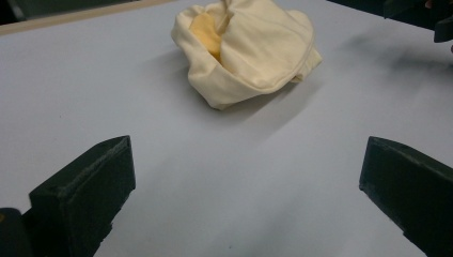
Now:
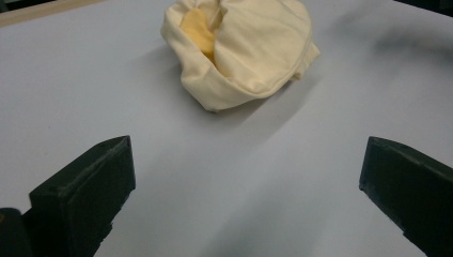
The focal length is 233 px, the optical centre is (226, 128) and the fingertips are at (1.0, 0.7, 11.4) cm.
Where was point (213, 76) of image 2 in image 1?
[218, 72]
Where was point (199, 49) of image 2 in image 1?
[206, 49]
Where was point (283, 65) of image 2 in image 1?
[286, 66]
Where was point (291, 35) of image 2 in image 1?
[293, 39]
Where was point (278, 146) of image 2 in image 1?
[280, 142]
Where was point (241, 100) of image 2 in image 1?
[246, 95]
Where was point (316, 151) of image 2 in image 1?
[318, 149]
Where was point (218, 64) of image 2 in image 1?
[224, 62]
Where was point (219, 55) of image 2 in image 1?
[225, 53]
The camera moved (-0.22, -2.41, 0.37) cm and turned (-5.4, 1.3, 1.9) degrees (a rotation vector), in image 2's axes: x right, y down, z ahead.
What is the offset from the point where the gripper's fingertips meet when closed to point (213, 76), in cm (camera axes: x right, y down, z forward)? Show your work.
Same point in image 1: (218, 72)
Lens distortion: small
With the camera's turn undone = (218, 72) rotated by (5.4, -1.3, -1.9) degrees = (210, 48)
Disparity in y = 48 - 76 = -28 px
Pixels from centre = 48 - 128 = -80 px
Depth = (focal length * move down - pixels from centre * move ahead) / disparity = (233 * (-2.41) - (-80) * 0.37) / (-28) = (-561.53 - (-29.6)) / (-28) = -531.93 / (-28) = 19.0 cm
Right of the camera = (x - centre x) * depth / focal length = (213 - 226) * 19.0 / 233 = -1.1 cm
Down from the camera = (y - centre y) * depth / focal length = (76 - 128) * 19.0 / 233 = -4.2 cm
From the fingertips = (right, down, depth) - fingertips = (-1.1, -4.2, 19.0) - (1.0, 0.7, 11.4) = (-2.1, -4.9, 7.6) cm
Would closing now pinch that exact spot? no
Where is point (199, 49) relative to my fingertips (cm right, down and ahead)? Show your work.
Same point in image 1: (206, 49)
Lens distortion: small
With the camera's turn undone = (206, 49) rotated by (5.4, -1.3, -1.9) degrees = (197, 24)
Disparity in y = 24 - 49 = -25 px
Pixels from centre = 24 - 128 = -104 px
Depth = (focal length * move down - pixels from centre * move ahead) / disparity = (233 * (-2.41) - (-104) * 0.37) / (-25) = (-561.53 - (-38.48)) / (-25) = -523.05 / (-25) = 20.9 cm
Right of the camera = (x - centre x) * depth / focal length = (199 - 226) * 20.9 / 233 = -2.4 cm
Down from the camera = (y - centre y) * depth / focal length = (49 - 128) * 20.9 / 233 = -7.1 cm
From the fingertips = (right, down, depth) - fingertips = (-2.4, -7.1, 20.9) - (1.0, 0.7, 11.4) = (-3.4, -7.8, 9.5) cm
Would closing now pinch that exact spot? no
